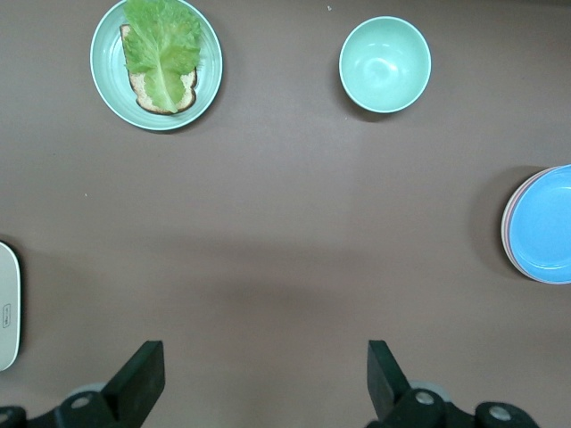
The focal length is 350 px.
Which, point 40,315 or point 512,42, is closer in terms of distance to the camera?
point 512,42

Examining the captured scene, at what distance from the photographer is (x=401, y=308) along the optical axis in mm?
595

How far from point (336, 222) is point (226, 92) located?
0.903 feet

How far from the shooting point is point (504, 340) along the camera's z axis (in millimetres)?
604

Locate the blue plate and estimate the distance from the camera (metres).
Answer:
(546, 224), 0.568 metres

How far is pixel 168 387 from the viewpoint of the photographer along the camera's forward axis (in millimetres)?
609

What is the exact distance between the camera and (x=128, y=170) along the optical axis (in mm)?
562

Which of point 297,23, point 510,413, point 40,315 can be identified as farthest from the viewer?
point 40,315

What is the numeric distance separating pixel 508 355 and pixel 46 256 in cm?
81.9

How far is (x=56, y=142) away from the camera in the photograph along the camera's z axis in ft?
1.821

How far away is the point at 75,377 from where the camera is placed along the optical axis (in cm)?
60.5

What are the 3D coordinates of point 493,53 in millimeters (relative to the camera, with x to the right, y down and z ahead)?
(327, -263, 546)

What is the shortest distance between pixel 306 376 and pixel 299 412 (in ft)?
0.230

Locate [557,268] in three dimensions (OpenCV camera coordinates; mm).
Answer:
(449, 85, 572)

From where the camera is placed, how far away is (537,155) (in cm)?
56.7

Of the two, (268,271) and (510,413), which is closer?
(510,413)

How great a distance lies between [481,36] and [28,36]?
27.94 inches

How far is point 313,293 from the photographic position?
1.933 ft
